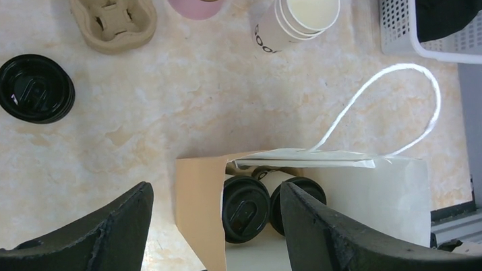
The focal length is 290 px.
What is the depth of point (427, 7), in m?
0.582
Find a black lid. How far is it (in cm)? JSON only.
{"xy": [33, 82], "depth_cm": 39.8}
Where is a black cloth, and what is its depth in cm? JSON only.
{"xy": [447, 8], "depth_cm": 57.7}
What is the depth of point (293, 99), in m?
0.557
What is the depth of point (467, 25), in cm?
59.7
